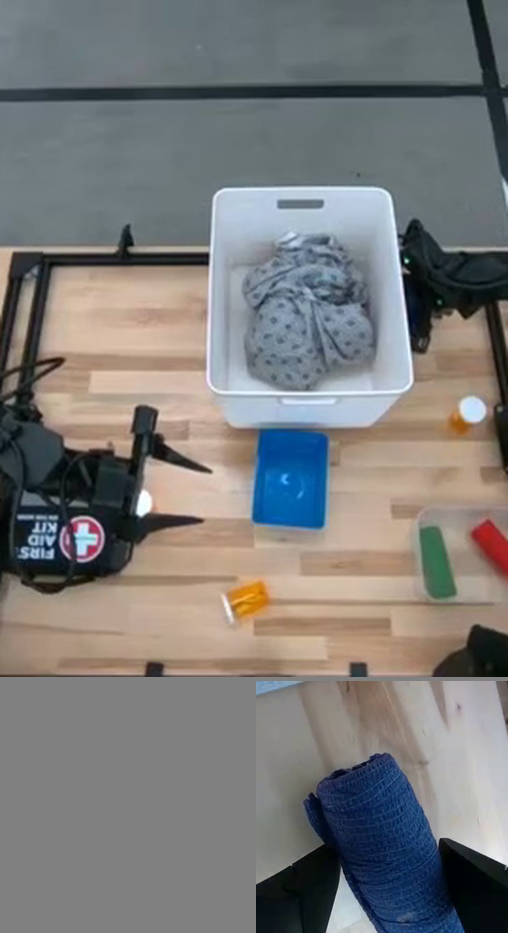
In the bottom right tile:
1. gripper-frame offset to the dark blue bandage roll at column 376, row 835? Measure in mm.
8 mm left / 18 mm up / 22 mm back
